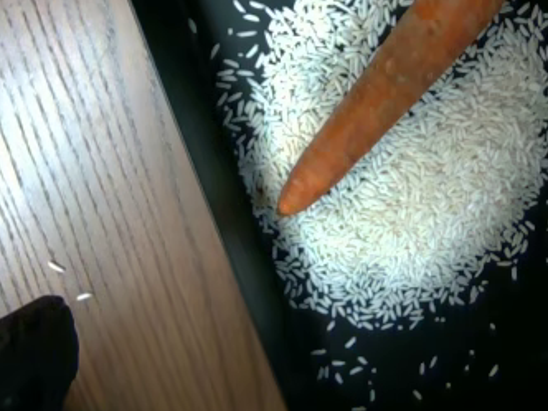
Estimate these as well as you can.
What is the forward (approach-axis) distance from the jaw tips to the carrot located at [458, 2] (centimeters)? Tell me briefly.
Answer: Roughly 12.5 cm ahead of the tips.
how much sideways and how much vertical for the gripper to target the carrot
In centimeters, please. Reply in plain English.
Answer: Needs 5.0 cm to the right and 2.9 cm up to point at the carrot.
